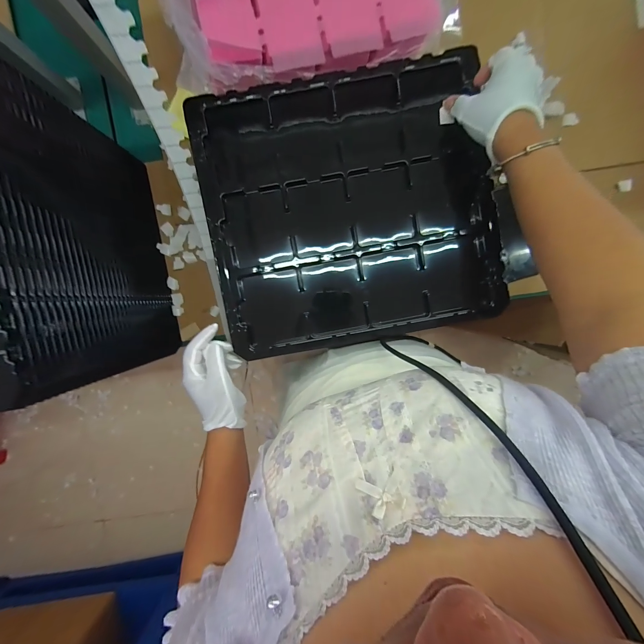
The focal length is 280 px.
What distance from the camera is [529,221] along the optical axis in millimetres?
303

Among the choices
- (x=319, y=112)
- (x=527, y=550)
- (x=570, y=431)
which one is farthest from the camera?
(x=319, y=112)

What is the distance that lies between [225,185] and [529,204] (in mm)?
357

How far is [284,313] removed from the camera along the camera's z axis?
387 mm

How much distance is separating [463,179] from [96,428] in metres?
1.784

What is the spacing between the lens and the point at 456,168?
14.99 inches

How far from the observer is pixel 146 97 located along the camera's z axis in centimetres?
31.8

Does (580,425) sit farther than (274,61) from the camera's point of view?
No

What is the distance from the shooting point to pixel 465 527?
0.161 metres

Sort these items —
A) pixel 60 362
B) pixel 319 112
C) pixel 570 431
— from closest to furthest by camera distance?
pixel 570 431
pixel 60 362
pixel 319 112

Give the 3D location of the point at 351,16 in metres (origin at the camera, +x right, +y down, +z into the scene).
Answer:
(0.042, -0.430, 0.392)

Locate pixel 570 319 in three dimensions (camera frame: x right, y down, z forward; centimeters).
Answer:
(24.5, -0.3, 27.4)

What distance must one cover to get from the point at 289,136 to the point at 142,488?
5.790 ft

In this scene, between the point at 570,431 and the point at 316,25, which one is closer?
the point at 570,431

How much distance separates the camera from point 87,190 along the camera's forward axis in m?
0.417

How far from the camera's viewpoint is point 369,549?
6.72 inches

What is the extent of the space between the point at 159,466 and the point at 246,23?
5.605ft

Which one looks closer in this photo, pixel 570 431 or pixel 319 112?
pixel 570 431

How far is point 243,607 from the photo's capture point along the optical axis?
179 mm

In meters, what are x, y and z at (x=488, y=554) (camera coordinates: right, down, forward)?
(0.093, 0.129, 0.155)

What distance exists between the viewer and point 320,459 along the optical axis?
0.220 meters

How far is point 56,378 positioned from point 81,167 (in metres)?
0.318

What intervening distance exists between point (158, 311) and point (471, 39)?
2.579 feet
